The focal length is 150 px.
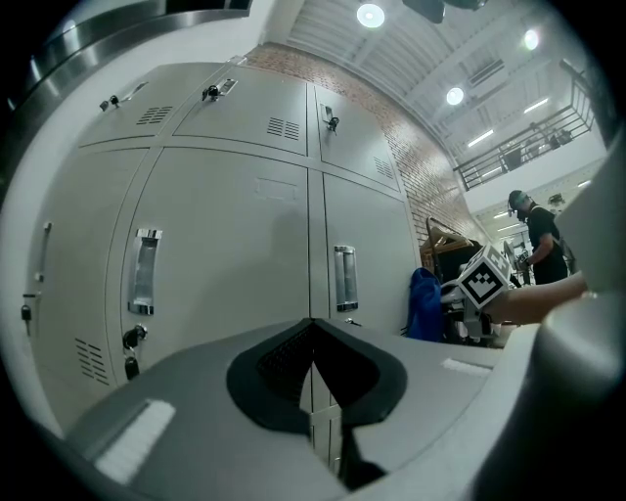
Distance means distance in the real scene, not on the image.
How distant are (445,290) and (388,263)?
0.518ft

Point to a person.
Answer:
[536, 236]

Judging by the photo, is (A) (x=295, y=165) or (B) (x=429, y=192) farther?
(B) (x=429, y=192)

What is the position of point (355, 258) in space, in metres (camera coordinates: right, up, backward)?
(0.073, -0.017, -0.253)

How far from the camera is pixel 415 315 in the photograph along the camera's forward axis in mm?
258

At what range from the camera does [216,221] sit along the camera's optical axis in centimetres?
17.5

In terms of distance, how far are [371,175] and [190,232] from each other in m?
0.390

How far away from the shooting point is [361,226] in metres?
0.277

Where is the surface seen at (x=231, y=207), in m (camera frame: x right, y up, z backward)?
(-0.115, 0.058, -0.186)

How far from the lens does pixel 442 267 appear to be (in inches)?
33.61

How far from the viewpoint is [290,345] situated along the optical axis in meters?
0.078

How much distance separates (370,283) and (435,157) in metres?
4.407

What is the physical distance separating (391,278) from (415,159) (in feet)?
9.026

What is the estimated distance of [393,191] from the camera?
0.367 metres

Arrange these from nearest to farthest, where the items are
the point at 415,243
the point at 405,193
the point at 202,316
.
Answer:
the point at 202,316, the point at 415,243, the point at 405,193

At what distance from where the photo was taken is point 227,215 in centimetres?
18.2

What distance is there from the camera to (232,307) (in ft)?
0.527

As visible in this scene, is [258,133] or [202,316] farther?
[258,133]

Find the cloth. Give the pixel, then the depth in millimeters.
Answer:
(424, 306), 248 millimeters
